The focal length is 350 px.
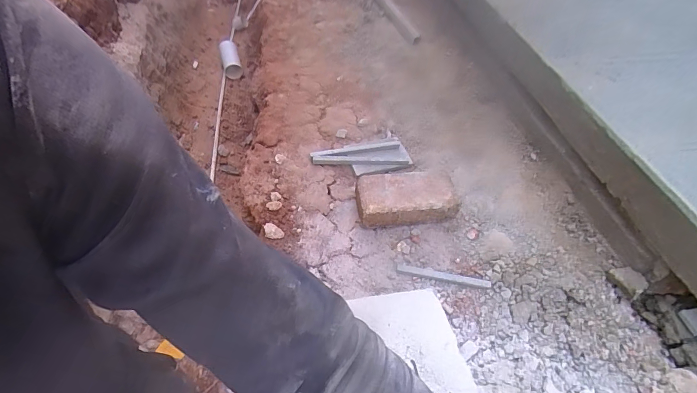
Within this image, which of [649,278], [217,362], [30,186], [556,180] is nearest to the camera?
[30,186]

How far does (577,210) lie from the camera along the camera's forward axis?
30.32 inches

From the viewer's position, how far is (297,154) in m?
0.853

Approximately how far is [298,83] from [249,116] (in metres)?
1.094

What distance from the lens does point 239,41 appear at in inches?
100.69

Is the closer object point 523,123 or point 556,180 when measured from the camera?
point 556,180

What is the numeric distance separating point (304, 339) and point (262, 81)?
3.248 ft

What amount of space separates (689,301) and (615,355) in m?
0.181

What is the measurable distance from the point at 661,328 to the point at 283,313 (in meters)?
0.747

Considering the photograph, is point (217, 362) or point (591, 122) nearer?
point (217, 362)

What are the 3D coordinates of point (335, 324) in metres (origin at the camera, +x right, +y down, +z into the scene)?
(-0.008, 0.083, 0.226)

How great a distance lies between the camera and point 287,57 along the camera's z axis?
117.8 centimetres

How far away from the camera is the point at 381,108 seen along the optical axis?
1.001m

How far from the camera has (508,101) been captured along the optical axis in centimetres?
99.1

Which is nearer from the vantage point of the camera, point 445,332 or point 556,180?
point 445,332

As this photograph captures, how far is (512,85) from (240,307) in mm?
1035

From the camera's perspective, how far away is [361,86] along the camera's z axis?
1.056 m

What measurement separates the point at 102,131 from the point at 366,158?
0.712 m

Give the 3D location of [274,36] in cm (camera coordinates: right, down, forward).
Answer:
(-26.0, -56.2, 123.1)

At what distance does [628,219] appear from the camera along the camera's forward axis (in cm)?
67.9

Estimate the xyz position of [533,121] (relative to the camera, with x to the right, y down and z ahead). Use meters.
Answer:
(0.481, -0.195, 0.906)

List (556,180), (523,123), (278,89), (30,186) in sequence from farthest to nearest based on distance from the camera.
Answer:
(278,89), (523,123), (556,180), (30,186)

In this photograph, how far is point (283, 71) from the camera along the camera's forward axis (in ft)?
3.603
